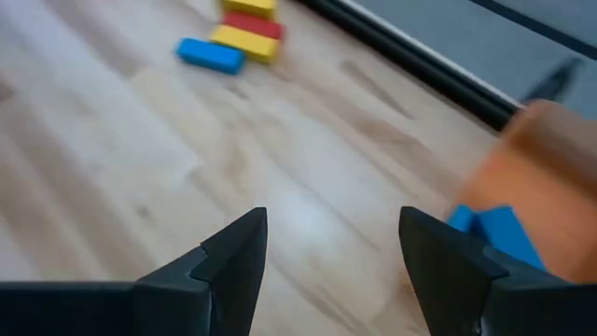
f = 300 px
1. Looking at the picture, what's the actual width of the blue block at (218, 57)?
2.8 cm or so.
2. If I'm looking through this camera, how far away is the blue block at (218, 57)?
The camera is 33.8 cm from the blue block at (218, 57).
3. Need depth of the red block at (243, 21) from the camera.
Close to 36.0 cm.
